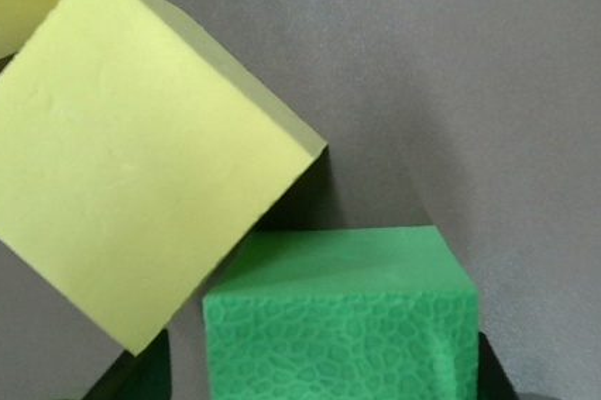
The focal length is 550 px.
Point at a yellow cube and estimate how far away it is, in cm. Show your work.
Pixel: (119, 157)
Opposite edges: (14, 59), (232, 248)
Apparent size = sqrt((232 - 14)**2 + (248 - 59)**2) = 289 px
Real size ~ 6.1 cm
Depth = focal length * real size / apparent size = 550 * 6.1 / 289 = 11.6 cm
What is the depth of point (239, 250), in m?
0.160
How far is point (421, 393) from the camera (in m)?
0.119
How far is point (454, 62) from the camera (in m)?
0.172
